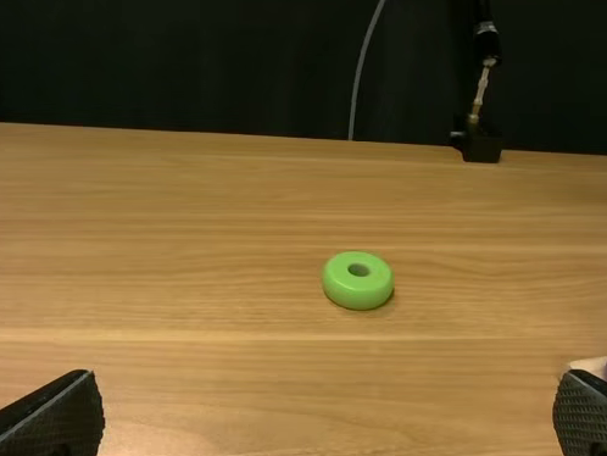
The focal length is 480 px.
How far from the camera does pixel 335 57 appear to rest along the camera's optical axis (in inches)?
25.05

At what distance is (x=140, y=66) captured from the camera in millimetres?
629

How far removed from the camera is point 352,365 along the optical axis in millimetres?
297

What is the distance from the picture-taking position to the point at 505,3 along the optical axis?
61.5 cm

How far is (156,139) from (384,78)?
312 millimetres

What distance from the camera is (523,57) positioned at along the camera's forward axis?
2.133 ft

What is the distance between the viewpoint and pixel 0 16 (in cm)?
59.4

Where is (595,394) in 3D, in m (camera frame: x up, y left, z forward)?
(-0.026, -0.045, 0.071)

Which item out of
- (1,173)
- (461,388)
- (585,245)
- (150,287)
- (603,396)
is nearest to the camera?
(603,396)

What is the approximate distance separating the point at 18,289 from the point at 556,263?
0.43 meters

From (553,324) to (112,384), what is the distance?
11.84 inches

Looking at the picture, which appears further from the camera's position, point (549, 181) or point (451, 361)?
point (549, 181)

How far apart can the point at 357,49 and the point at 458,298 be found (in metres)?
0.40

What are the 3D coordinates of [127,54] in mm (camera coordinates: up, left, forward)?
(223, 225, 621)

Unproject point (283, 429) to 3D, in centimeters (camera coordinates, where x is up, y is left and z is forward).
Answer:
(-10.9, 1.1, 25.5)

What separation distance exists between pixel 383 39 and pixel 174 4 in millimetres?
267

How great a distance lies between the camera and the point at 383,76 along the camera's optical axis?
65.1 cm

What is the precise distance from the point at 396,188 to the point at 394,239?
4.10 inches

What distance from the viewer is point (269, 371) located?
28.9cm

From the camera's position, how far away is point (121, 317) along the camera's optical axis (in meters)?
0.32

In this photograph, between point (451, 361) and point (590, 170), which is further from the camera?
point (590, 170)

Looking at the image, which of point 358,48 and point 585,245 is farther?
point 358,48

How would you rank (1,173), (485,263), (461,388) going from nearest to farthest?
(461,388) → (485,263) → (1,173)
